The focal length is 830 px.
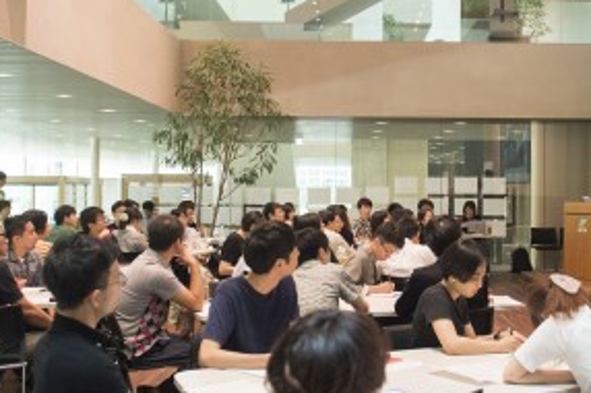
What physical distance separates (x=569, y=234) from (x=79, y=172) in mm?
16035

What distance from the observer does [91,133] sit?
16.7 metres

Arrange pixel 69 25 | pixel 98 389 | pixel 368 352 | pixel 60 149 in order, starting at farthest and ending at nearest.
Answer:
pixel 60 149, pixel 69 25, pixel 98 389, pixel 368 352

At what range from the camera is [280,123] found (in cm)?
1418

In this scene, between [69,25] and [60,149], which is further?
[60,149]

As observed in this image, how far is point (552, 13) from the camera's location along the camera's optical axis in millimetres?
13669

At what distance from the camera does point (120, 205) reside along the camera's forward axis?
1072 centimetres

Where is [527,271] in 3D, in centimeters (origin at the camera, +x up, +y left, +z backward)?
(-122, -374, -1299)

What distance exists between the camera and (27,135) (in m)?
16.9

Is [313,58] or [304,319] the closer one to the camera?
[304,319]

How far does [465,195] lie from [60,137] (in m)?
8.40

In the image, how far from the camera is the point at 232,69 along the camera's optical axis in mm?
12708

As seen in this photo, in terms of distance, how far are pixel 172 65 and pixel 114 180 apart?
5.61 metres

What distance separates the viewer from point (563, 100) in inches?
536

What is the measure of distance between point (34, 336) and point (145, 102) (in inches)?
257

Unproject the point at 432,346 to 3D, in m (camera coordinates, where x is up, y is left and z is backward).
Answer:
(-0.73, -0.67, -3.99)

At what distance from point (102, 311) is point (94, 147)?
16.9 m

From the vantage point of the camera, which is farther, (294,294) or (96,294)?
(294,294)

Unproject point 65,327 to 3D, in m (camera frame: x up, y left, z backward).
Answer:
(-0.41, 0.72, -2.69)

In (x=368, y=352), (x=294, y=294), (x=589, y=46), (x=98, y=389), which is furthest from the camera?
(x=589, y=46)

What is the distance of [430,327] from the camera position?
3974 millimetres

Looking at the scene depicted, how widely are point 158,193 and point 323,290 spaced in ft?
37.5

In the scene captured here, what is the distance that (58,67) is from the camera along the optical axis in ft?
28.5
